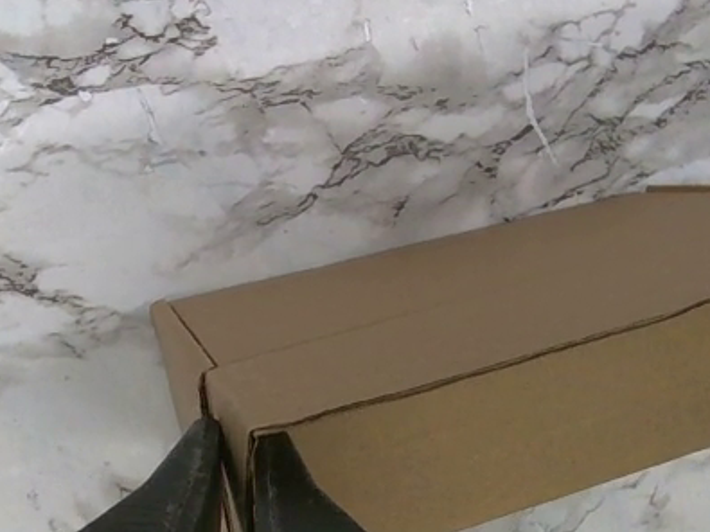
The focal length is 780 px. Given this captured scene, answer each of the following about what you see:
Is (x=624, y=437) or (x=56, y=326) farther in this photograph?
(x=56, y=326)

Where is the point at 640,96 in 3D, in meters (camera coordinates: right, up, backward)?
(0.100, 0.059, -0.291)

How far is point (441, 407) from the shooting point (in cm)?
16.9

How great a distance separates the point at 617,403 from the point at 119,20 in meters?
0.171

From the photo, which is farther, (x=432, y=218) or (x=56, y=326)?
(x=432, y=218)

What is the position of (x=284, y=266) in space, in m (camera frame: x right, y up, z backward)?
(-0.023, -0.001, -0.254)

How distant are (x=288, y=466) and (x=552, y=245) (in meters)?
0.142

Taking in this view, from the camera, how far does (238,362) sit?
6.50 inches

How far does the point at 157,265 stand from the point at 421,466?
0.113 meters

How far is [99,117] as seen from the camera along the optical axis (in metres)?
0.229

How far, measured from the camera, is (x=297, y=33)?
0.809 feet

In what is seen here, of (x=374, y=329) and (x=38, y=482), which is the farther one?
(x=38, y=482)

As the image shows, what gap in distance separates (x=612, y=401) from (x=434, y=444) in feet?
0.143

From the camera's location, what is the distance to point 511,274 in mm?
210

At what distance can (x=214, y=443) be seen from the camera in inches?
5.02

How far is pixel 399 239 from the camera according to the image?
0.266 m

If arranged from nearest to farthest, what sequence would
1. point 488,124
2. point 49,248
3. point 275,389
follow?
point 275,389 < point 49,248 < point 488,124

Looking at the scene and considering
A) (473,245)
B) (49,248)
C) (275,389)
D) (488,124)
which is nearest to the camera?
(275,389)

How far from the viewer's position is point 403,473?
167 mm

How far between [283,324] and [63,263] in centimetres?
8.0

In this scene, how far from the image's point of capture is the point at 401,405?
166 mm

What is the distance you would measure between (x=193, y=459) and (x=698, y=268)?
129mm

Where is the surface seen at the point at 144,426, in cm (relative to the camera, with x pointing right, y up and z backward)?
(-6.8, -5.2, -24.3)
